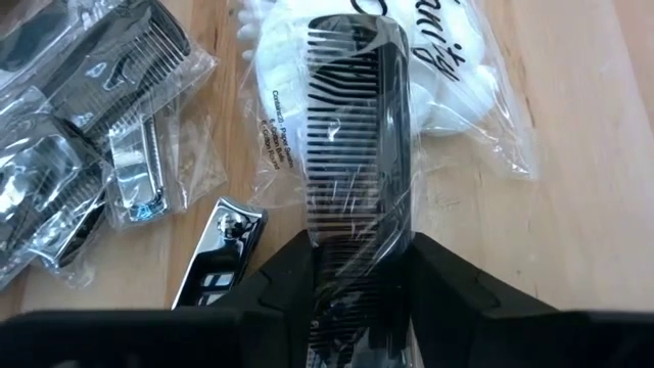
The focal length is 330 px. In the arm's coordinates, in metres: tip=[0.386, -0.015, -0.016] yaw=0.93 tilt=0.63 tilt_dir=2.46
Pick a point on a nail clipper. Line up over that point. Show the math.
Nail clipper: at (217, 257)
Spot straight below the gripper: (358, 242)
Gap right in the picture: about -0.042 m
Gap up in the picture: about -0.005 m
Picture right, in the arm's axes = (cos(yaw), sin(yaw)) = (cos(0.93), sin(0.93)) = (0.598, 0.802)
Picture up, in the arm's axes = (-sin(yaw), cos(yaw)) = (-0.802, 0.598)
Move = gap right * picture right + gap up * picture up = -0.042 * (0.598, 0.802) + (-0.005) * (-0.802, 0.598) = (-0.021, -0.037) m
New position = tip + move = (0.386, -0.015) + (-0.021, -0.037) = (0.365, -0.052) m
Distance to move = sqrt((-0.021)^2 + (-0.037)^2) = 0.043 m
Lined up already (within 0.02 m)? 0.043 >= 0.02, so no
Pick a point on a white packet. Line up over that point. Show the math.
White packet: at (450, 72)
Spot straight below the gripper: (358, 242)
Gap right in the picture: about 0.027 m
Gap up in the picture: about 0.050 m
Picture right, in the arm's axes = (cos(yaw), sin(yaw)) = (cos(0.93), sin(0.93)) = (0.598, 0.802)
Picture up, in the arm's axes = (-sin(yaw), cos(yaw)) = (-0.802, 0.598)
Move = gap right * picture right + gap up * picture up = 0.027 * (0.598, 0.802) + 0.050 * (-0.802, 0.598) = (-0.024, 0.052) m
New position = tip + move = (0.386, -0.015) + (-0.024, 0.052) = (0.362, 0.037) m
Distance to move = sqrt((-0.024)^2 + 0.052^2) = 0.057 m
Lined up already (within 0.02 m)? 0.057 >= 0.02, so no
